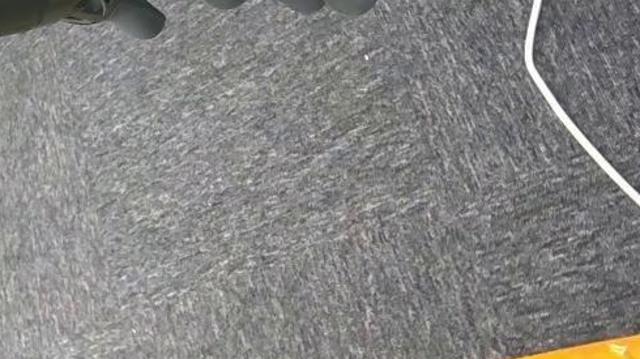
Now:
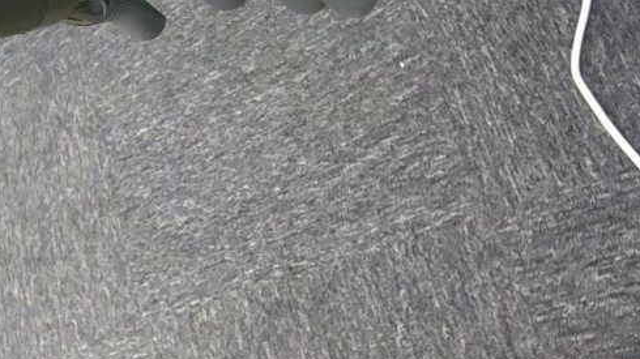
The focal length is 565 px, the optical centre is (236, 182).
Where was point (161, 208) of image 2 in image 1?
[137, 202]
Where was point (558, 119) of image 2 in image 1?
[514, 107]
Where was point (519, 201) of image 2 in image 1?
[478, 187]
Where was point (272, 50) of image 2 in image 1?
[242, 45]
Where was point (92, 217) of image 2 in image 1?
[69, 213]
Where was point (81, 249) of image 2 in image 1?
[60, 246]
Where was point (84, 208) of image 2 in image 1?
[61, 204]
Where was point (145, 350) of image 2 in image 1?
[125, 342]
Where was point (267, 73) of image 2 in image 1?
[237, 68]
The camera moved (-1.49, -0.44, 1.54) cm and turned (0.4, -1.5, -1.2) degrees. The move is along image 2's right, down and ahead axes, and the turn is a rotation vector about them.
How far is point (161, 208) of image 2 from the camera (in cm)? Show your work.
Same point in image 1: (137, 202)
Lens distortion: small
Corrected for the turn = (137, 202) rotated by (-0.4, 1.5, 1.2) degrees = (152, 204)
Parallax in x = 152 - 161 = -9 px, too small to triangulate
Depth by eye ~ 77.0 cm
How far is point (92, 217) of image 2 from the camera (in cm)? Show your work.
Same point in image 1: (69, 213)
Lens distortion: small
Corrected for the turn = (69, 213) rotated by (-0.4, 1.5, 1.2) degrees = (84, 213)
Parallax in x = 84 - 92 = -8 px, too small to triangulate
Depth by eye ~ 84.2 cm
